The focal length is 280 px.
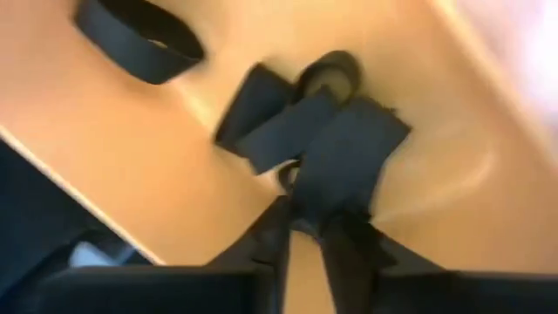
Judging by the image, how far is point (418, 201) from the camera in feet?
0.498

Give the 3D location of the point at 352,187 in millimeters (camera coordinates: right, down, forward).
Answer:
(33, 13, 132)

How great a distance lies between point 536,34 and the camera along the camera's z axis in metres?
0.103

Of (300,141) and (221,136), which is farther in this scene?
(221,136)

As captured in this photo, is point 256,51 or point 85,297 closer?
point 85,297

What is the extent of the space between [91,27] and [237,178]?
0.102 metres

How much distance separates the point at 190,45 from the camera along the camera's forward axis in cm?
14.1

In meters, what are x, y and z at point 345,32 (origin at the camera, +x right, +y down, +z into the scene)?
(0.028, -0.055, 0.123)

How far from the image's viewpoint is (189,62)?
5.40 inches

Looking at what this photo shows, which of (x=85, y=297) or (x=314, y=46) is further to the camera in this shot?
(x=314, y=46)

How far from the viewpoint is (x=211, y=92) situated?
6.43 inches

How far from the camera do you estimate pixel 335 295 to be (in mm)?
85

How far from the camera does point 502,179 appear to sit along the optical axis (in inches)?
4.87

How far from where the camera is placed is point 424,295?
0.043m

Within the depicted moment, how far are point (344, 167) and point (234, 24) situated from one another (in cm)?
8.7
